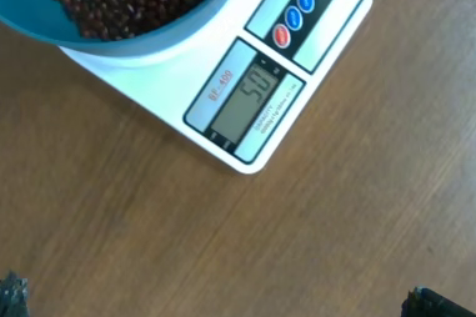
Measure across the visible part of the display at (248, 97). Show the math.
True size ≈ 5.2 cm
Edge pixels: (223, 135), (266, 71)
Size in the image = √((266 - 223)² + (135 - 71)²) = 77 px
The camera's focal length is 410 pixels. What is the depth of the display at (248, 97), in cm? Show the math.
Depth = focal length · true size / size in the image = 410 · 5.2 / 77 = 27.7 cm
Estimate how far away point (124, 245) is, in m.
0.29
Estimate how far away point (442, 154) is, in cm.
27.4
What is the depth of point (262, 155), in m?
0.27
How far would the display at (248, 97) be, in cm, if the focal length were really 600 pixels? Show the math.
Depth = focal length · true size / size in the image = 600 · 5.2 / 77 = 40.5 cm
